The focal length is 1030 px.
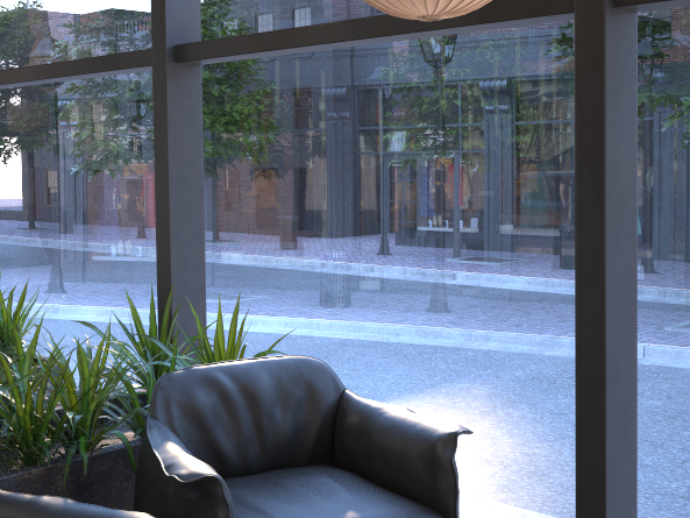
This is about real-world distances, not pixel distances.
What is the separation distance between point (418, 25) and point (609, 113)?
0.80 meters

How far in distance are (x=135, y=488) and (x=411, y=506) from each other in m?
0.89

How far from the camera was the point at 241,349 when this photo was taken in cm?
414

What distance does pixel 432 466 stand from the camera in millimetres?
3306

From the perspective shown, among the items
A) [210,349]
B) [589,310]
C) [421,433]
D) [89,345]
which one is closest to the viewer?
[589,310]

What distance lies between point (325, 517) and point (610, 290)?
1.09m

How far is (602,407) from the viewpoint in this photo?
3.14 metres

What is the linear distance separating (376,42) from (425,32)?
33cm

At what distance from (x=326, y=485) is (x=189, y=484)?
1.90 ft

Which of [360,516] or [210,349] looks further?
[210,349]

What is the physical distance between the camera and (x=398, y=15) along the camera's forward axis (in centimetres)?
237

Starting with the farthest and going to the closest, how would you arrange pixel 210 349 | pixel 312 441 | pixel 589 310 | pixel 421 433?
pixel 210 349 > pixel 312 441 > pixel 421 433 > pixel 589 310

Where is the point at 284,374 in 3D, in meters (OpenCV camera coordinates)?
(-0.22, 0.41, 3.70)

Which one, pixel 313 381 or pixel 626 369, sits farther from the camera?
pixel 313 381

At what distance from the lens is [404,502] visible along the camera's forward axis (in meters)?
3.30

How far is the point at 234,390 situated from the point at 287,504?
1.67 feet

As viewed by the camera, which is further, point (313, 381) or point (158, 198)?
point (158, 198)

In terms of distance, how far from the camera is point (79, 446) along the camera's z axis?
3.35 meters

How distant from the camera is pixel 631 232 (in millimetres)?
3206

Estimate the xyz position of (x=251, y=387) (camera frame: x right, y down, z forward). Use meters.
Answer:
(-0.33, 0.44, 3.60)

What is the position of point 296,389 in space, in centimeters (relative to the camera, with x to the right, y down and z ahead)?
(-18, 46, 370)

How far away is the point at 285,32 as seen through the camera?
13.0ft

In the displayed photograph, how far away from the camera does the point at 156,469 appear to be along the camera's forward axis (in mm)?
3208
